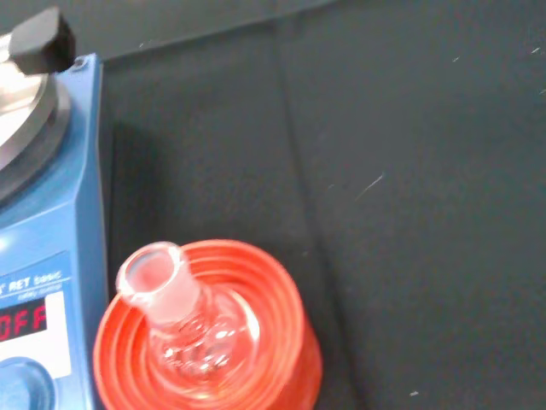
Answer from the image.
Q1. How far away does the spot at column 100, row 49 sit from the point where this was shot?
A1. roughly 497 millimeters

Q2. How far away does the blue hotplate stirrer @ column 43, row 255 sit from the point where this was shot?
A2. roughly 269 millimeters

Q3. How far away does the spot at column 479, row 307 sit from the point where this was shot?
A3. roughly 261 millimeters

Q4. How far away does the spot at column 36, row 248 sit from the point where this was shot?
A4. roughly 272 millimeters

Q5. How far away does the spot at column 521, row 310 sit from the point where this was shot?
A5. roughly 255 millimeters

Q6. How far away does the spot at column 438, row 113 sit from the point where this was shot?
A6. roughly 350 millimeters

